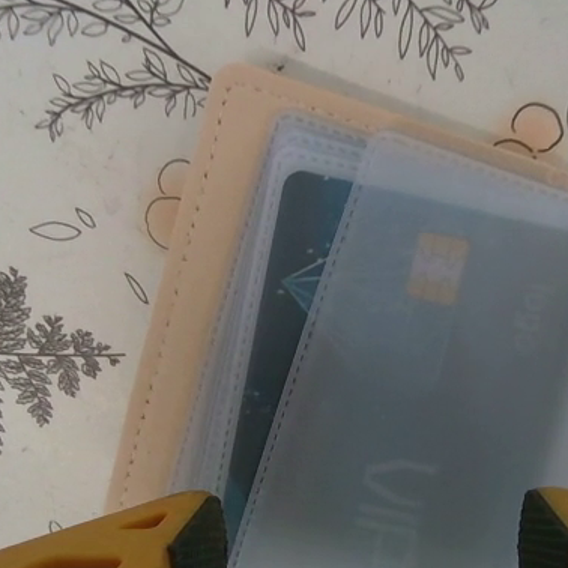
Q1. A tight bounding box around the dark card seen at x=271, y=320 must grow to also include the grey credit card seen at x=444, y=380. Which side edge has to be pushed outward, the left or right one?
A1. Right.

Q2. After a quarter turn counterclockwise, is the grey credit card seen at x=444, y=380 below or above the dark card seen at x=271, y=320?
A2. Above.

